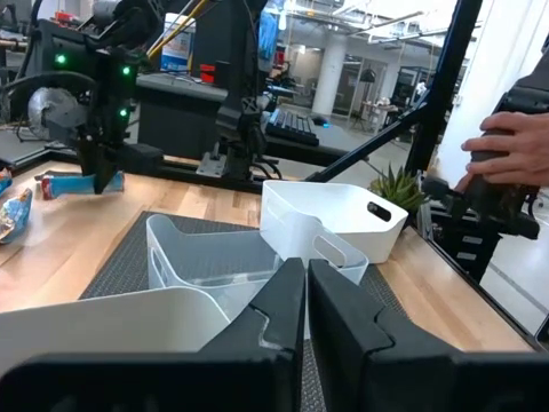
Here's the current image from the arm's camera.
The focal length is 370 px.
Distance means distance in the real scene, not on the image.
I want to know how far the spot at pixel (388, 285) is from the spot at pixel (534, 167).

approximately 22.3 centimetres

What's the camera depth reading for the spot at pixel (388, 285)?

approximately 49.7 centimetres

The spot at pixel (343, 41) closer than the spot at pixel (232, 126)? Write 1 for yes and 0 for no.

0

Looking at this photo, is the spot at pixel (284, 335) farther from the camera than the spot at pixel (168, 129)? Write 1 for yes and 0 for no.

0

please estimate depth for the spot at pixel (534, 167)

approximately 36.1 centimetres

Compute the depth of the spot at pixel (302, 89) in camera coordinates.

approximately 407.3 centimetres

What is the true 3D distance from the spot at pixel (284, 335) to the spot at pixel (232, 126)?

approximately 63.2 centimetres

Calculate the distance from the spot at pixel (302, 89) to the spot at pixel (343, 41).

approximately 65.2 centimetres

